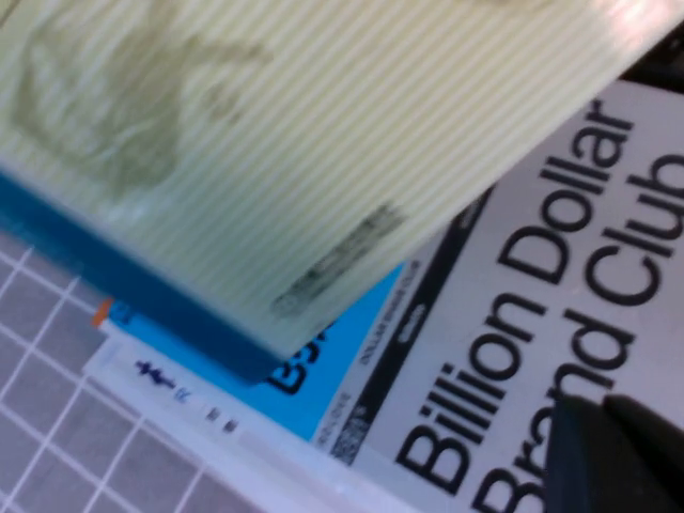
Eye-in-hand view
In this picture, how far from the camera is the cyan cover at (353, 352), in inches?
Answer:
approximately 9.3 in
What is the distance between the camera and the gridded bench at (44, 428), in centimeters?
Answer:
approximately 38.0 cm
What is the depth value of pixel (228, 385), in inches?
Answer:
approximately 10.0 in
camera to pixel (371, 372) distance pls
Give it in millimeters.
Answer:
approximately 231 mm
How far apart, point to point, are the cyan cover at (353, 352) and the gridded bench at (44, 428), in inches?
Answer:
approximately 9.3 in
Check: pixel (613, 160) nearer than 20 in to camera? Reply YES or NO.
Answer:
YES
